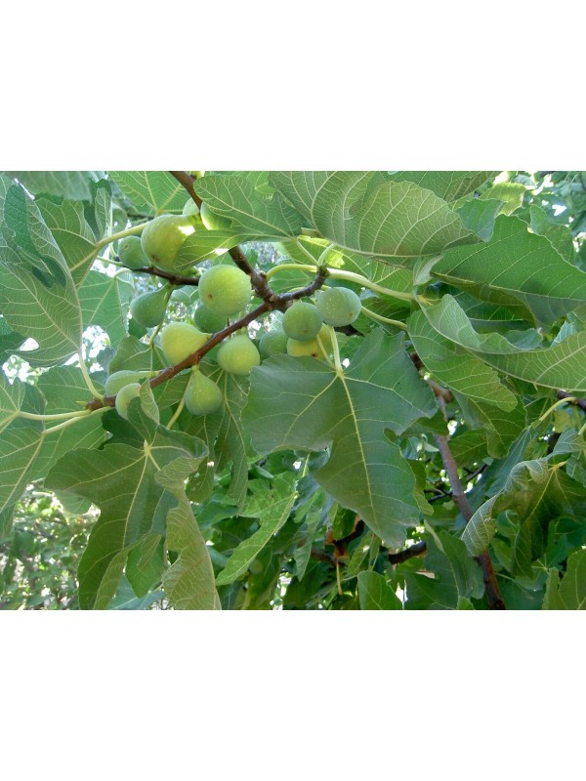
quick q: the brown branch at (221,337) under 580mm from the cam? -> No
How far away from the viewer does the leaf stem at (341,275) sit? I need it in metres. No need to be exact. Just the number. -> 0.76
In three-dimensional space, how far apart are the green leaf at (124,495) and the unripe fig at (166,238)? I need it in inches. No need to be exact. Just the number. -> 8
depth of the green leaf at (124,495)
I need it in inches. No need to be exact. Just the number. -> 32
